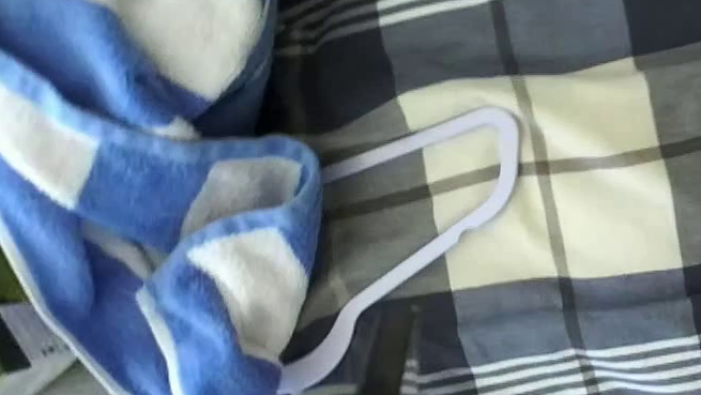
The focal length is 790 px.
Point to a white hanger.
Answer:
(509, 164)

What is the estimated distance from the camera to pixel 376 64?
537mm

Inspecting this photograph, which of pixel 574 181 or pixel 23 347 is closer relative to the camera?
pixel 574 181

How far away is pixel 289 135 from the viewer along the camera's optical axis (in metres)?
0.56

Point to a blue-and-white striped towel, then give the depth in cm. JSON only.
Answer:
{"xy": [145, 70], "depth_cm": 47.7}

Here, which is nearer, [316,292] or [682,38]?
[682,38]

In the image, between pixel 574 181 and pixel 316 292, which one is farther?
pixel 316 292

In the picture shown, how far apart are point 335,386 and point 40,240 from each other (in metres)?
0.21

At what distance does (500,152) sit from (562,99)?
52 millimetres

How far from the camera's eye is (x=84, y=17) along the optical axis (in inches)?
18.79

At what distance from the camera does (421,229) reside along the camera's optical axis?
21.05 inches

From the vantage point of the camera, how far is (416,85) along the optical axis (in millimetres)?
527

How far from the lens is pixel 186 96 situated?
19.09 inches

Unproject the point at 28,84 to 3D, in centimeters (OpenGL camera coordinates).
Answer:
(-17.9, 6.3, -48.6)

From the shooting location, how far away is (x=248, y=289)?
515mm

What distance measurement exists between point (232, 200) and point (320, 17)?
0.14 m

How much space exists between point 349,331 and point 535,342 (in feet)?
0.44

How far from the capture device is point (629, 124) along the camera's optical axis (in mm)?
480

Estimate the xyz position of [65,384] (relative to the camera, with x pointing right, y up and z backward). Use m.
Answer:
(-0.222, -0.150, -0.664)
